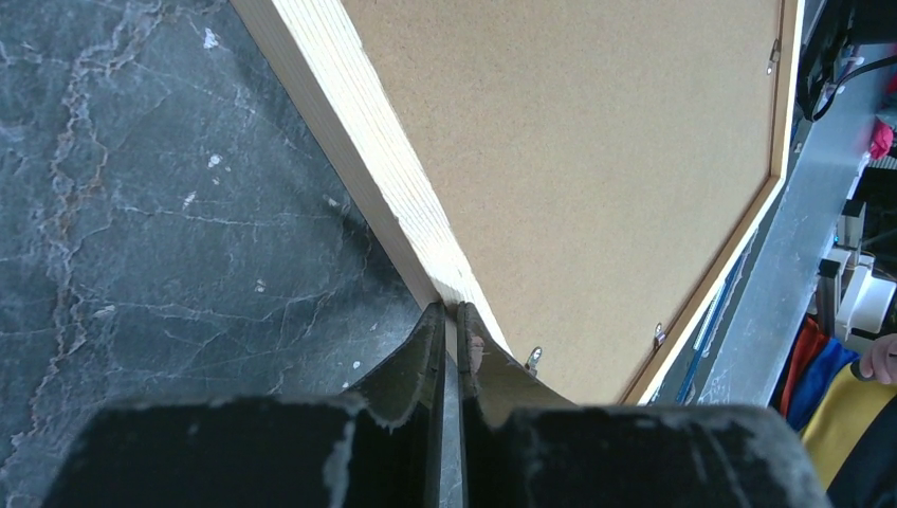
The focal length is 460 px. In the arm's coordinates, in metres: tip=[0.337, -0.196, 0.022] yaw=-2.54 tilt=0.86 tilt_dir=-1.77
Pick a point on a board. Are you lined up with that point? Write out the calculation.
Board: pixel (552, 137)
Where the gripper would land if lowered vertically: (424, 299)
Gap right in the image: about 0.061 m
Gap up in the image: about 0.052 m
Image right, in the arm's axes = (cos(yaw), sin(yaw)) = (cos(-2.54), sin(-2.54)) = (-0.824, -0.566)
Image up, in the arm's axes = (-sin(yaw), cos(yaw)) = (0.566, -0.824)
Move = gap right * image right + gap up * image up = 0.061 * (-0.824, -0.566) + 0.052 * (0.566, -0.824) = (-0.021, -0.077) m
Target = tip + move = (0.337, -0.196) + (-0.021, -0.077) = (0.316, -0.273) m
Distance to move = sqrt((-0.021)^2 + (-0.077)^2) = 0.080 m
Lined up (within 0.02 m)? 0.080 >= 0.02, so no
